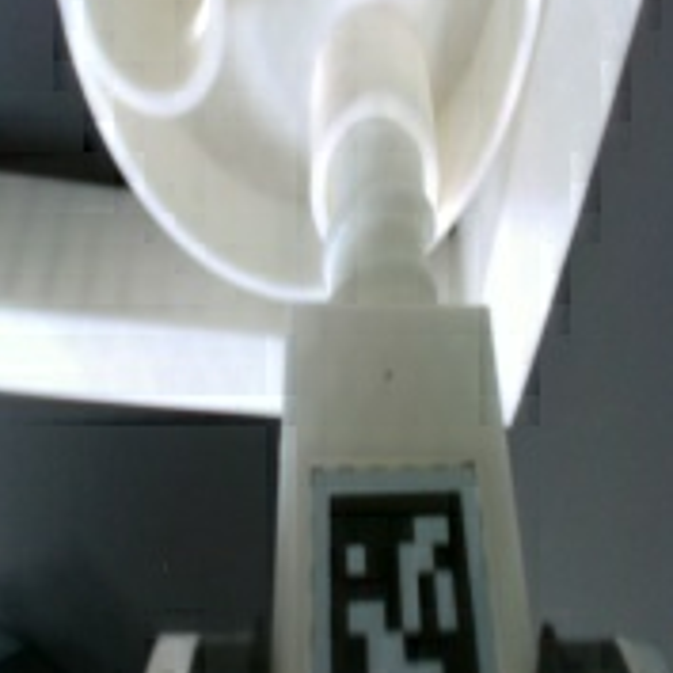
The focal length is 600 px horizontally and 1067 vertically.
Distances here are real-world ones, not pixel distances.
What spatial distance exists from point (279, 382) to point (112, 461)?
0.329 feet

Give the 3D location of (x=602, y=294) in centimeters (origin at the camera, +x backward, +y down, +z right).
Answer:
(-20.9, -0.8, 9.4)

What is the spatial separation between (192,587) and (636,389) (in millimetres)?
201

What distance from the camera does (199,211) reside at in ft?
0.517

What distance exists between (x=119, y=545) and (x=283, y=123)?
0.515ft

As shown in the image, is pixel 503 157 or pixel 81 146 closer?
pixel 503 157

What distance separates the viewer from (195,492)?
253 millimetres

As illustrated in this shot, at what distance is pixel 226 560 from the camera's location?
10.87 inches

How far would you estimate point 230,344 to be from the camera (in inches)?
6.68

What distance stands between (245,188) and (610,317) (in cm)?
13.4

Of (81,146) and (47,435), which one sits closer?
(81,146)

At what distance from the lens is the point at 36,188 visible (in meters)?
0.180

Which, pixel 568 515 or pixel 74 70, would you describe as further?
pixel 568 515

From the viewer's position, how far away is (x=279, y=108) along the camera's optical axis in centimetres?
16.2

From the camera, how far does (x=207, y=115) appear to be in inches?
6.35

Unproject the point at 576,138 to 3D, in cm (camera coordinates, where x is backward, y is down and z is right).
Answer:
(-14.4, -2.7, 5.8)

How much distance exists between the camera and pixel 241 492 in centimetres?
25.4
